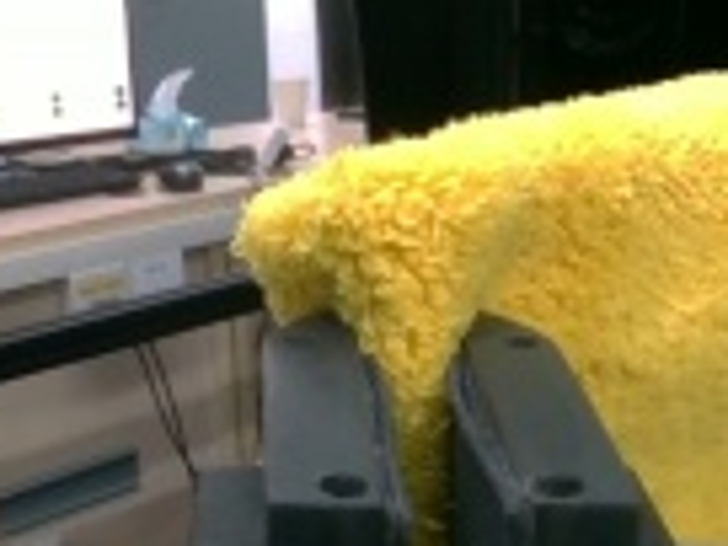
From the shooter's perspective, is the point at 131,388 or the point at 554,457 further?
the point at 131,388

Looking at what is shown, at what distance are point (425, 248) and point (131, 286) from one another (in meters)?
1.394

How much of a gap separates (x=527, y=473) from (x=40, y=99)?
172.1 centimetres

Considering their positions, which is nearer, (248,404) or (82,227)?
(82,227)

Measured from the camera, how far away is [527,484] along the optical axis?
0.080 meters

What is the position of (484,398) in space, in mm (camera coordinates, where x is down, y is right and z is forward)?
(10, 10, 95)

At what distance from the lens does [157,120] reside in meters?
1.830

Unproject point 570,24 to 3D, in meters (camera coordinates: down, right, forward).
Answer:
(-0.300, 0.246, 1.450)

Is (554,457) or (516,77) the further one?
(516,77)

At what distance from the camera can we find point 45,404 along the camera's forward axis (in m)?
1.457

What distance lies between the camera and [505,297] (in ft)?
0.391

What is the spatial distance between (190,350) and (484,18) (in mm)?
588

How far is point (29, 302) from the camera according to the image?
4.502 feet

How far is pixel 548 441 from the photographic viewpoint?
0.086m

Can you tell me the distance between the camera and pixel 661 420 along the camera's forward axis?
5.44 inches

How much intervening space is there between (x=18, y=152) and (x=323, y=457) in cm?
171.1

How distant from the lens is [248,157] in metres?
1.789
